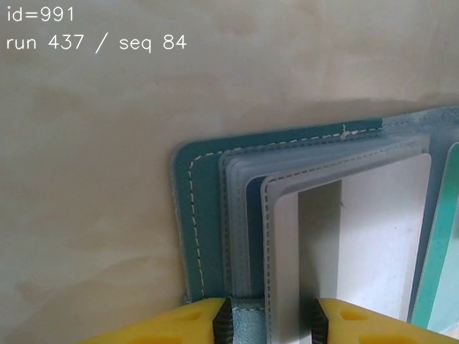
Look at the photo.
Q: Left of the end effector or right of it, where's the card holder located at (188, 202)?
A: left
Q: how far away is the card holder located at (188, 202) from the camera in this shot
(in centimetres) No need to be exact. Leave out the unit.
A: 8
